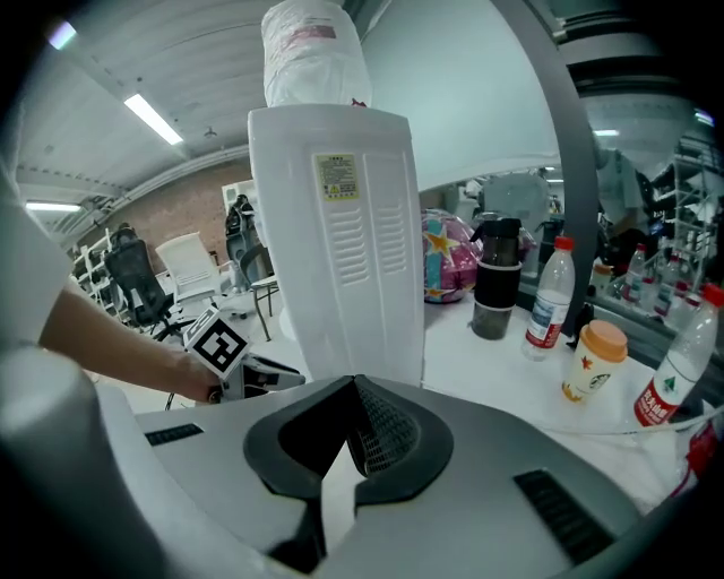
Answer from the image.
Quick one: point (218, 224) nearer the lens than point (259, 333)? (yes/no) No
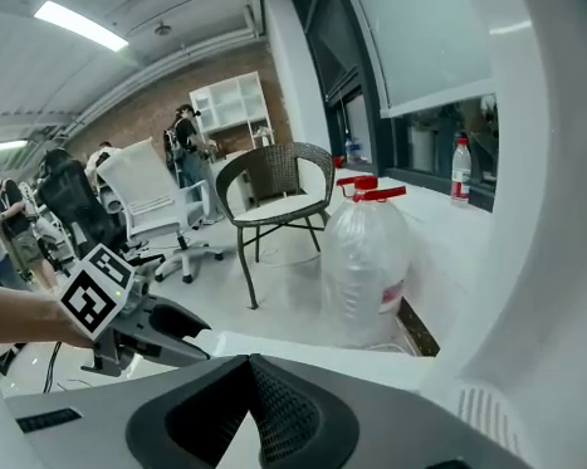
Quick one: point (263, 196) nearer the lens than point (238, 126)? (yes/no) Yes
